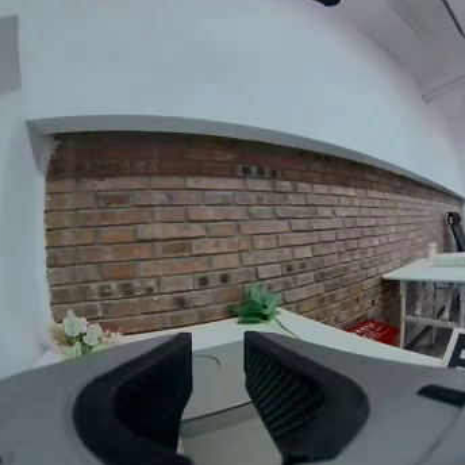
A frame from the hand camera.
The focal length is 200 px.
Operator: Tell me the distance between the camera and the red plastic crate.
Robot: approx. 79.1 cm
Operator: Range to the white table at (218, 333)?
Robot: approx. 57.5 cm
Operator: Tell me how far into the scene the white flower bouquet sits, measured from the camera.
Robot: approx. 41.5 cm
